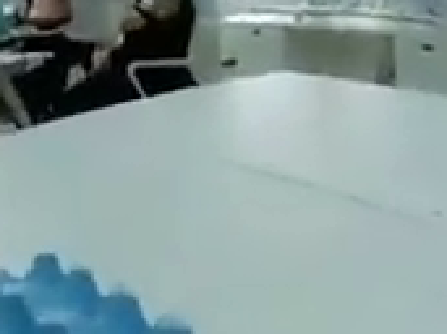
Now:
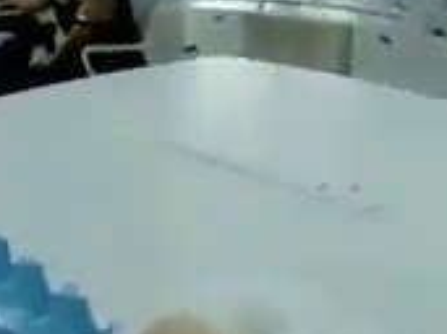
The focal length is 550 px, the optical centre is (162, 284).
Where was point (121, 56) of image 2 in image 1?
[166, 72]
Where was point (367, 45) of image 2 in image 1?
[410, 54]
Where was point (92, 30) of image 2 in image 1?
[133, 47]
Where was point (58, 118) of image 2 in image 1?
[129, 141]
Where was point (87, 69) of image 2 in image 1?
[137, 88]
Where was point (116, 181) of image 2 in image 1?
[214, 211]
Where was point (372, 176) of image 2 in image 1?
out of view
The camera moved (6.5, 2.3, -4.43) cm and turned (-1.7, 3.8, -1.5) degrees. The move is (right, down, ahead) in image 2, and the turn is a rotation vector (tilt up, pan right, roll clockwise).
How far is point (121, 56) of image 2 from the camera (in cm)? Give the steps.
In image 1: (166, 72)
Lens distortion: too large to triangulate
Depth by eye ≈ 227.4 cm
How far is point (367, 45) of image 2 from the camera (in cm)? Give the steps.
In image 1: (410, 54)
Lens distortion: too large to triangulate
Depth by eye ≈ 249.2 cm
